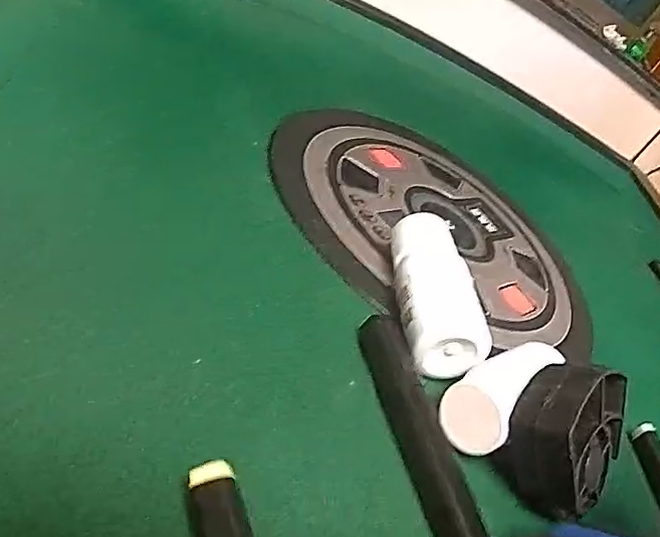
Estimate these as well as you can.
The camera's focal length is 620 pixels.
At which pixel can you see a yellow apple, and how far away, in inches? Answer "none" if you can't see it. none
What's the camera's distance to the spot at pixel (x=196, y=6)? Roughly 16.8 inches.
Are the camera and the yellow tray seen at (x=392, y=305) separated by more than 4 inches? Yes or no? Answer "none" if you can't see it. none
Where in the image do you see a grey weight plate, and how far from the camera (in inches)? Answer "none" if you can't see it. (x=358, y=177), 13.0 inches
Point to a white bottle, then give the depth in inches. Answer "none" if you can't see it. (x=439, y=291), 9.2 inches
